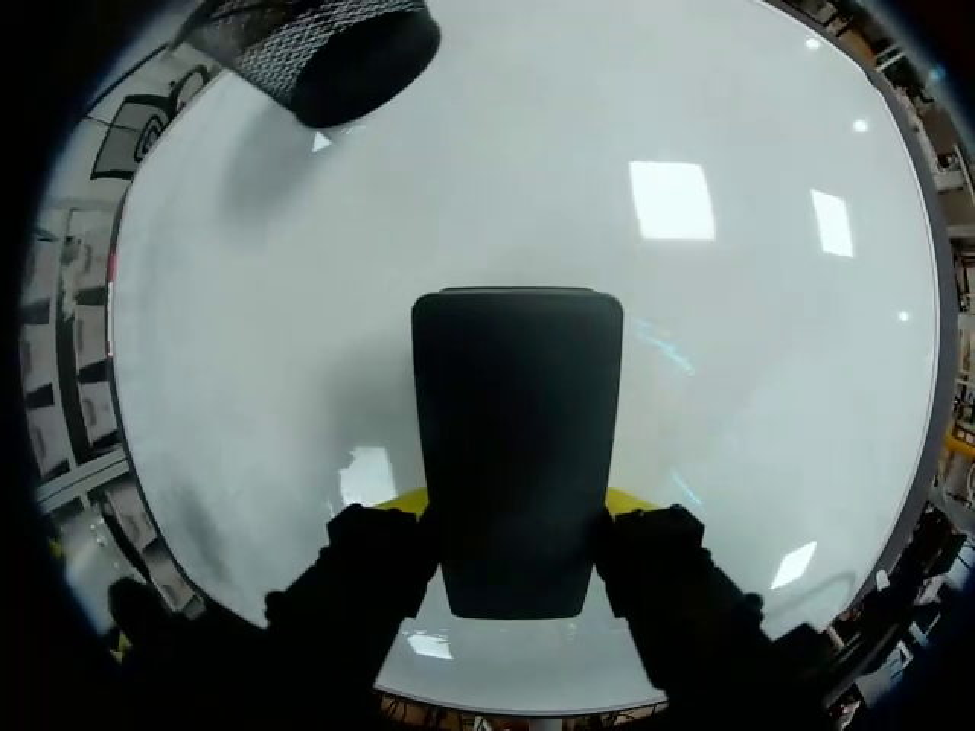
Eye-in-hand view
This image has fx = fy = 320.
The width of the black eraser located at 518,428 is 5.0 centimeters.
From the viewpoint of this photo, the black eraser located at 518,428 is 7.8 centimeters away.
